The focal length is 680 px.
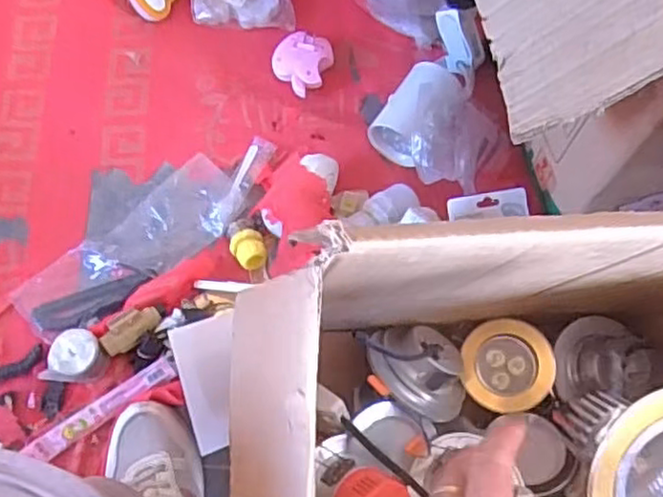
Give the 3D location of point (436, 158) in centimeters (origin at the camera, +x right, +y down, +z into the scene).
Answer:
(11.7, -10.1, 76.7)

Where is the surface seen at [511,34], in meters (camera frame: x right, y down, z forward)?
(0.154, -0.183, 0.584)

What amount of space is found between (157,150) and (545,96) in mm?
483

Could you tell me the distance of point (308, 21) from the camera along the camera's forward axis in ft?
2.97

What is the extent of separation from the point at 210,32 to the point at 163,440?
51.9 cm

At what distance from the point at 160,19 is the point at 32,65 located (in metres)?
0.17

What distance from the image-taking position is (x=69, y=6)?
0.91 metres

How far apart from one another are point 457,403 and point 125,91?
0.57 meters

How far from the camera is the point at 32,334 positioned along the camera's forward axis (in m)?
0.75

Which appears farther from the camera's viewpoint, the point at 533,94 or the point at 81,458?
the point at 81,458

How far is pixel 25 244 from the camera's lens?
78.8 centimetres

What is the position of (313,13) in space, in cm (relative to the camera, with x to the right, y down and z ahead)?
(-2.3, -31.0, 90.4)

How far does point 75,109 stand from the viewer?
0.85 m

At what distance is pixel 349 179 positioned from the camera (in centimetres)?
82.4

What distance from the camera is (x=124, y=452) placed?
2.205 ft

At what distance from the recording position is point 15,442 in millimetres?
695

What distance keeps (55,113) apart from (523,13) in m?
0.57

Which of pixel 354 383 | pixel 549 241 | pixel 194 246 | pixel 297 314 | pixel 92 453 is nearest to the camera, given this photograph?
pixel 297 314

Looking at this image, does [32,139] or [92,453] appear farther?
[32,139]

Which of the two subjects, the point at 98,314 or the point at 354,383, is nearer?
the point at 354,383

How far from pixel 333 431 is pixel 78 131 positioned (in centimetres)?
52.1

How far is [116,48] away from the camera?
0.89 meters

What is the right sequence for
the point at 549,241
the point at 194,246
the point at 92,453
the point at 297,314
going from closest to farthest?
the point at 297,314 < the point at 549,241 < the point at 92,453 < the point at 194,246
